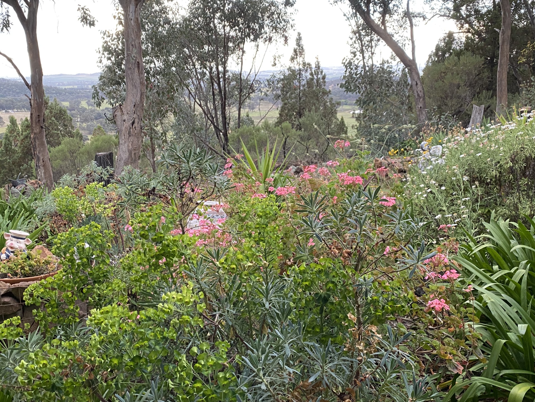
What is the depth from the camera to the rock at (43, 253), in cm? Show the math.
Edge pixels: (35, 246), (57, 260)
Real span parallel to the image plane ~ 20.5 cm
Span in pixels = sqrt((57 - 35)**2 + (260 - 246)**2) = 26 px
Focal length ~ 400 px
Distance from the camera = focal length * real span / span in pixels = 400 * 20.5 / 26 = 315.4 cm
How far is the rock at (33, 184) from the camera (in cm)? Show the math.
Edge pixels: (26, 182), (42, 184)
Real span parallel to the image plane ~ 27.6 cm
Span in pixels = sqrt((42 - 26)**2 + (184 - 182)**2) = 16 px
Distance from the camera = focal length * real span / span in pixels = 400 * 27.6 / 16 = 690.0 cm
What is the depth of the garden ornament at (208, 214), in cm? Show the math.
Edge pixels: (186, 225), (227, 216)
Real span parallel to the image plane ~ 35.9 cm
Span in pixels = sqrt((227 - 186)**2 + (225 - 216)**2) = 42 px
Distance from the camera = focal length * real span / span in pixels = 400 * 35.9 / 42 = 341.9 cm
